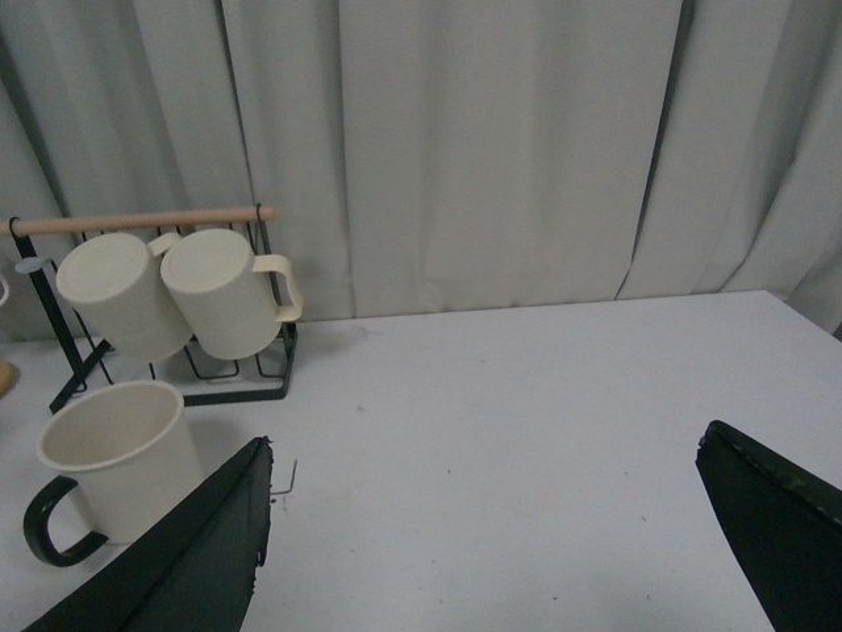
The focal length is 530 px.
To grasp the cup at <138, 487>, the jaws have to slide left.
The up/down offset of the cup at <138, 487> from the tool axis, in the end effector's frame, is 8 in down.
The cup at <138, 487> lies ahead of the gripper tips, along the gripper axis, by 7 in.
